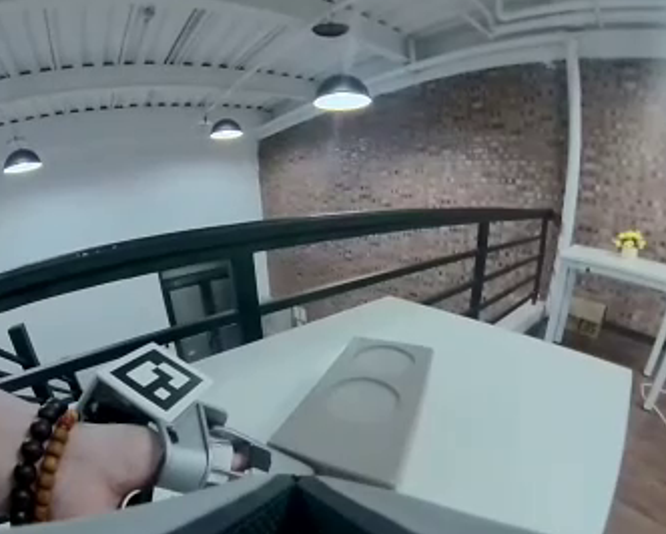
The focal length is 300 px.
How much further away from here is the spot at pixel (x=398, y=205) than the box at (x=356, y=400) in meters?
About 3.51 m further away.
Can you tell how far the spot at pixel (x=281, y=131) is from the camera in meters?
The spot at pixel (x=281, y=131) sits about 5.36 m away.
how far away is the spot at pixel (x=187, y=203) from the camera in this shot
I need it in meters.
Estimated at 4.93 m.
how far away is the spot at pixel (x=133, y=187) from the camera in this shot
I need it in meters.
4.29 m.
